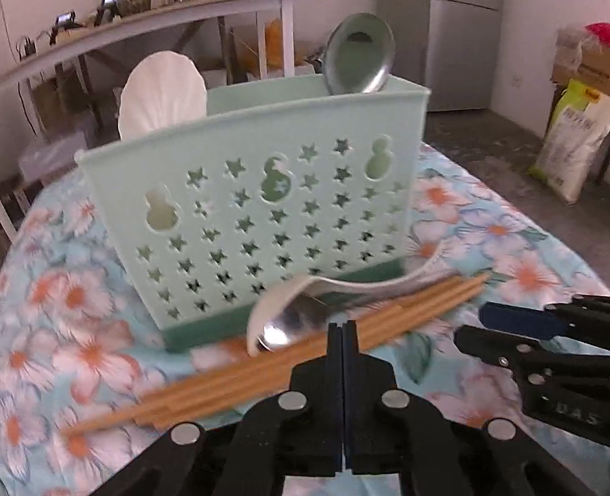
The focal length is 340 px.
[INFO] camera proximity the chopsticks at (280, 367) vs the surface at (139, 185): the surface at (139, 185)
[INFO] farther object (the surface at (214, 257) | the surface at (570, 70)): the surface at (570, 70)
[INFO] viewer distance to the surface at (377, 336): 7.7 inches
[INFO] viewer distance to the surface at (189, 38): 55.4 inches
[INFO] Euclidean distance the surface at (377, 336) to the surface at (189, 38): 69.5 inches
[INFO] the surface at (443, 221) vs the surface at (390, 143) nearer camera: the surface at (390, 143)
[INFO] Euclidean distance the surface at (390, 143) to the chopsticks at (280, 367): 5.4 inches
